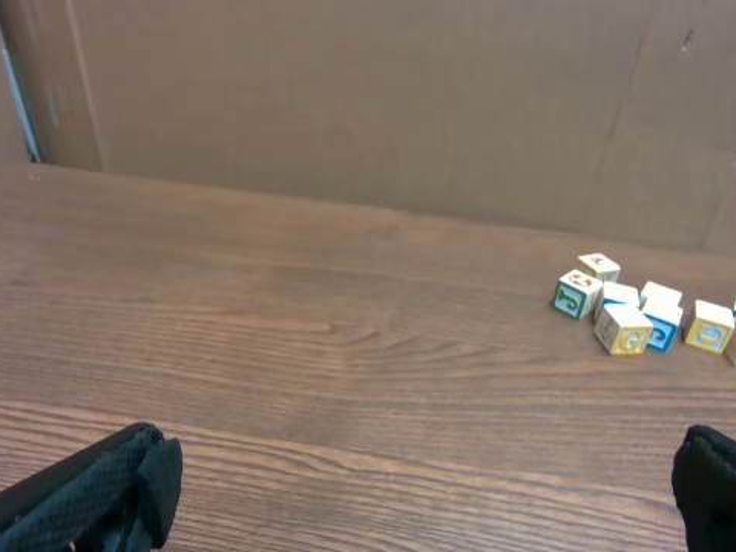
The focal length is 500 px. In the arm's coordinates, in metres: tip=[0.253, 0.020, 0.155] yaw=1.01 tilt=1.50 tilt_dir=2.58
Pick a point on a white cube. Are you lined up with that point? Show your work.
White cube: pixel (597, 266)
Going straight down, the gripper lands: below the image
Error right in the image ≈ 0.194 m
Error up in the image ≈ 0.355 m
Image right, in the arm's axes = (cos(yaw), sin(yaw)) = (cos(1.01), sin(1.01)) = (0.532, 0.847)
Image up, in the arm's axes = (-sin(yaw), cos(yaw)) = (-0.847, 0.532)
Move = error right × image right + error up × image up = 0.194 × (0.532, 0.847) + 0.355 × (-0.847, 0.532) = (-0.197, 0.353) m
New position = tip + move = (0.253, 0.020) + (-0.197, 0.353) = (0.056, 0.373) m
Distance to move = √((-0.197)² + 0.353²) = 0.404 m
Lined up (within 0.02 m)? 0.404 ≥ 0.02, so no
